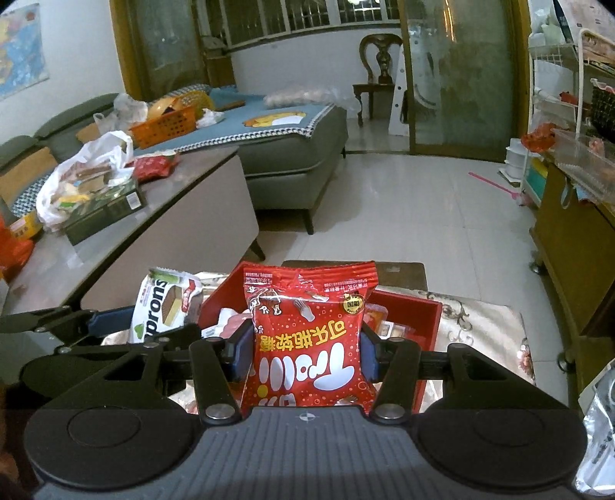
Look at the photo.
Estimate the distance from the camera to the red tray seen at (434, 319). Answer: 11 inches
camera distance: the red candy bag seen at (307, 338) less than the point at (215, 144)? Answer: yes
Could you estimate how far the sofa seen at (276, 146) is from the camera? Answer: 32 inches
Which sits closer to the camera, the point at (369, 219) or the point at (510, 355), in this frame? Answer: the point at (510, 355)
